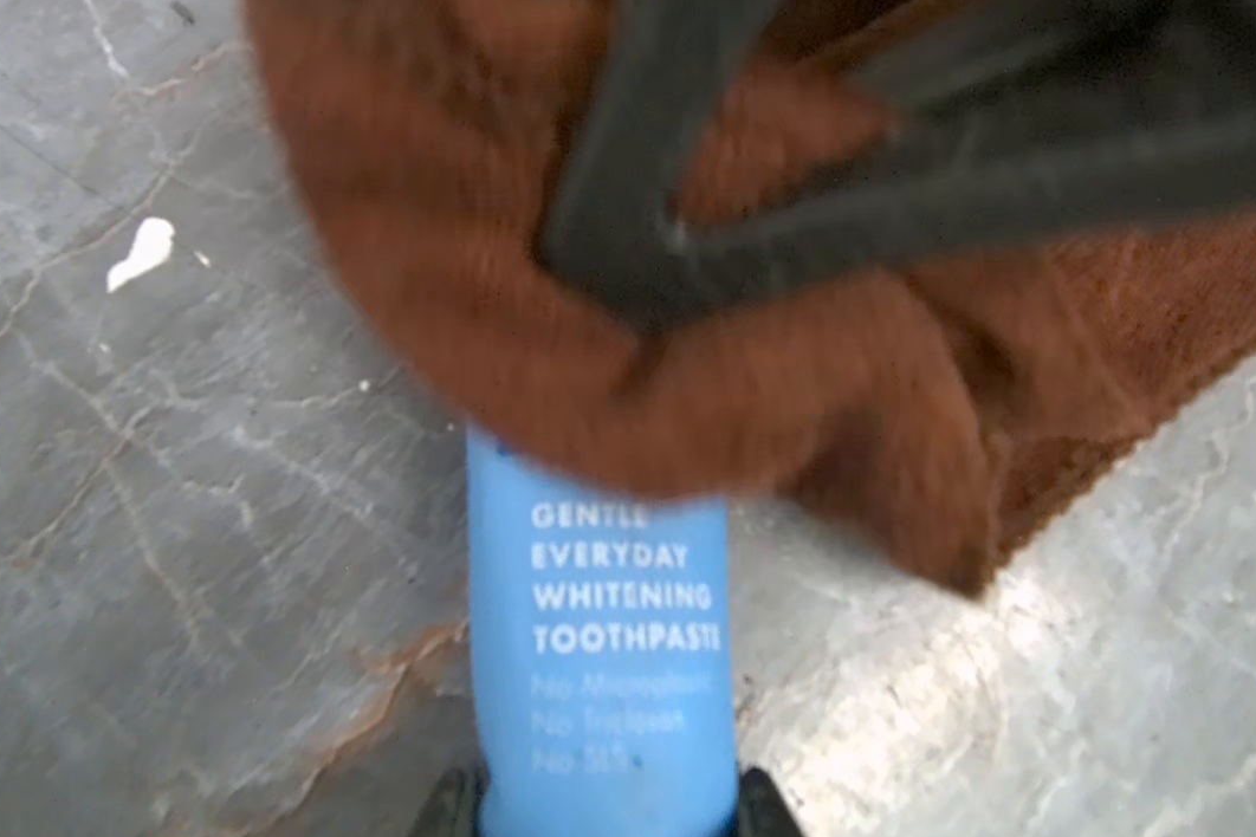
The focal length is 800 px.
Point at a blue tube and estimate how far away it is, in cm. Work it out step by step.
Pixel: (602, 664)
Endpoints: (482, 744), (734, 743)
Apparent size = sqrt((734 - 482)^2 + (744 - 743)^2) = 252 px
Real size ≈ 2.6 cm
Distance = focal length * real size / apparent size = 800 * 2.6 / 252 = 8.3 cm
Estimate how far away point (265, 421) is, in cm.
11.0
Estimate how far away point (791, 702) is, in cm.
10.9
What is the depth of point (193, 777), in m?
0.099
